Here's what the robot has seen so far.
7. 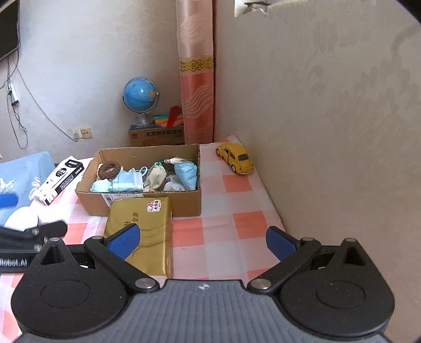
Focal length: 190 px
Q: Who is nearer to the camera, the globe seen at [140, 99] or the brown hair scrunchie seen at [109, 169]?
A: the brown hair scrunchie
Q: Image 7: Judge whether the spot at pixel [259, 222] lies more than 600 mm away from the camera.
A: nope
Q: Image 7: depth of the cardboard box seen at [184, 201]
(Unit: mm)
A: roughly 310 mm
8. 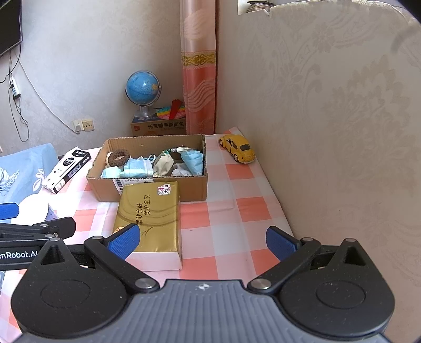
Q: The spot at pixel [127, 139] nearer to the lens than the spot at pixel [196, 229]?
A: nope
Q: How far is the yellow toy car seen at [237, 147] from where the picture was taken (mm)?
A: roughly 448 mm
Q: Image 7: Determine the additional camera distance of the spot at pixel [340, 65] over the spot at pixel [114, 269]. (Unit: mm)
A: roughly 82 mm
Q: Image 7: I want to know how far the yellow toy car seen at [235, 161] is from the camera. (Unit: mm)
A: roughly 428 mm
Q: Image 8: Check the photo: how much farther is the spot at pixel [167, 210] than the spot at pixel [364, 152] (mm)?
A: roughly 122 mm
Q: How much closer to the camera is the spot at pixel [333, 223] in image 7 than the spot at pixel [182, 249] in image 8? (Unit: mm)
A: 98 mm
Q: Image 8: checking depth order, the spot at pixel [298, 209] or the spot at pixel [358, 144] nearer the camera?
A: the spot at pixel [358, 144]
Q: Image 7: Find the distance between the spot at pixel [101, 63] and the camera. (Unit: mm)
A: roughly 948 mm
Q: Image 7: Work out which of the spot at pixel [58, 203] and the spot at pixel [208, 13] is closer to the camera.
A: the spot at pixel [58, 203]
